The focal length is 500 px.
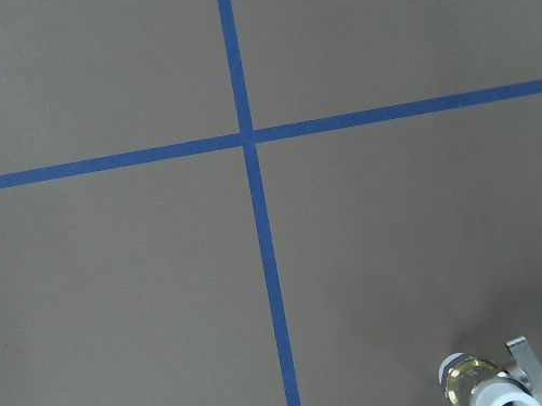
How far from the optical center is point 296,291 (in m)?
0.377

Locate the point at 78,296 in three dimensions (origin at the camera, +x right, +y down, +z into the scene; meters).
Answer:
(-0.146, 0.071, 0.384)

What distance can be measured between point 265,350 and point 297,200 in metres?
0.116

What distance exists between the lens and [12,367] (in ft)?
1.261

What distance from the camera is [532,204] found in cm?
37.2

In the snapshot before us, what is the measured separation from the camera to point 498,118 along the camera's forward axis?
1.233 ft

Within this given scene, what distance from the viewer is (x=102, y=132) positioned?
1.278 ft

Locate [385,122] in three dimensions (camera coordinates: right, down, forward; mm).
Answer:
(86, -60, 380)

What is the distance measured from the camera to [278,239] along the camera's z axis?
1.244ft

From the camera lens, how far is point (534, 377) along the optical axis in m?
0.311

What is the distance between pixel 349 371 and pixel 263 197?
5.77 inches

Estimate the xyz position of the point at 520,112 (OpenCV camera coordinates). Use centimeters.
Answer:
(18.7, -6.8, 37.5)

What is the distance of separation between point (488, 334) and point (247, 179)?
0.215 meters

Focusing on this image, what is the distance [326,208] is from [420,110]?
0.101m

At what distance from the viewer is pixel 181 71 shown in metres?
0.389

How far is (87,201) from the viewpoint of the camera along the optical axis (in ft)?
1.271

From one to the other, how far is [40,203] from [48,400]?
15.1 centimetres
